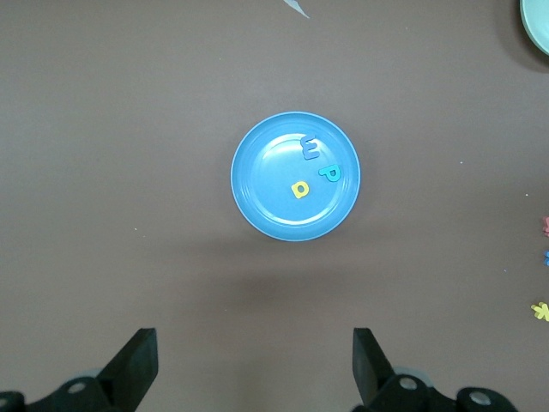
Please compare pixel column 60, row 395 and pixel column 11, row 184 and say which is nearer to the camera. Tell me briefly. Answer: That would be pixel column 60, row 395.
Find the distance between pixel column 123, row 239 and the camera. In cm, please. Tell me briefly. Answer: I'd estimate 54.8 cm.
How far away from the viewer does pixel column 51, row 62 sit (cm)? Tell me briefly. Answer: 51.0 cm.
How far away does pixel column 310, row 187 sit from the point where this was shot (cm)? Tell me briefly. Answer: It's 52.7 cm away.
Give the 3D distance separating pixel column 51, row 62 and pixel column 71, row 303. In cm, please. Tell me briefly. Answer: roughly 39.2 cm
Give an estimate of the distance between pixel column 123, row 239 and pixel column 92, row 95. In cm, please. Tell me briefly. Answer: 23.3 cm or so.
